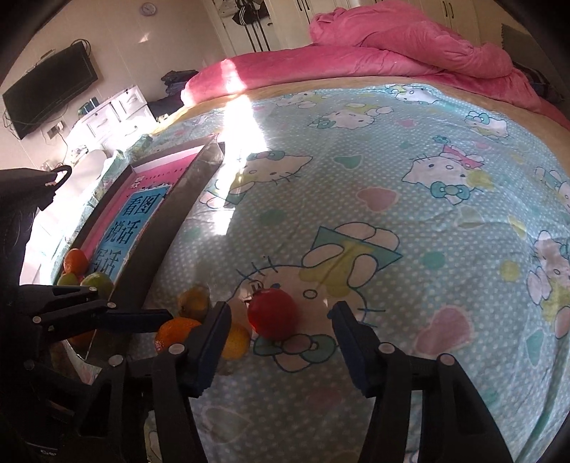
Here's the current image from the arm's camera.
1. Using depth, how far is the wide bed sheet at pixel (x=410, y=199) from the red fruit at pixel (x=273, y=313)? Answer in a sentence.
A string stretched from the wide bed sheet at pixel (x=410, y=199) to the red fruit at pixel (x=273, y=313) would measure 14.1 cm.
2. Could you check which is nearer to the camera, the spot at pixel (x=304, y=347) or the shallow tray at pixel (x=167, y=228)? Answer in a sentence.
Of the spot at pixel (x=304, y=347) and the shallow tray at pixel (x=167, y=228), the one in front from the camera's view is the spot at pixel (x=304, y=347).
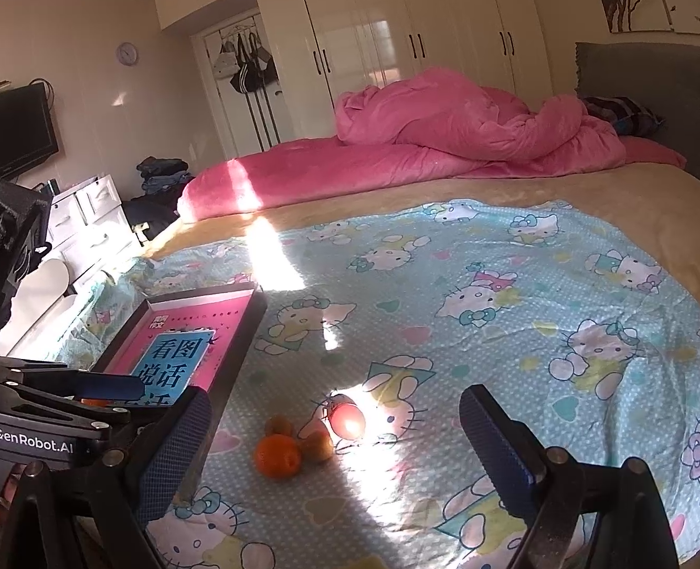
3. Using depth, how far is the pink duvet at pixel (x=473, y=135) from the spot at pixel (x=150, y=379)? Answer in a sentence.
A string stretched from the pink duvet at pixel (x=473, y=135) to the spot at pixel (x=150, y=379) would measure 74.2 cm.
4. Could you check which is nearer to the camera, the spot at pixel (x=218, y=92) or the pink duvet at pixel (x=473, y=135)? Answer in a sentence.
Of the spot at pixel (x=218, y=92) and the pink duvet at pixel (x=473, y=135), the one in front from the camera's view is the pink duvet at pixel (x=473, y=135).
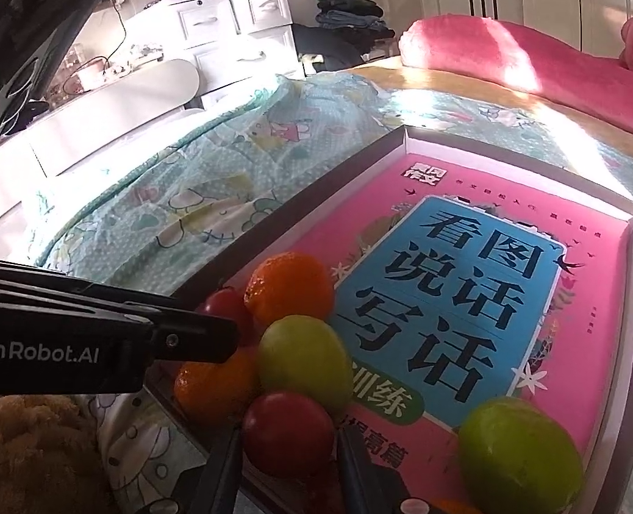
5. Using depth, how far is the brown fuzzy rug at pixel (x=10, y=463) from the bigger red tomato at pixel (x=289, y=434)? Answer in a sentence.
A string stretched from the brown fuzzy rug at pixel (x=10, y=463) to the bigger red tomato at pixel (x=289, y=434) would measure 15.1 cm.
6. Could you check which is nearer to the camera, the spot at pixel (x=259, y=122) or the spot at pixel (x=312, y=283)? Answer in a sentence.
Of the spot at pixel (x=259, y=122) and the spot at pixel (x=312, y=283), the one in front from the camera's view is the spot at pixel (x=312, y=283).
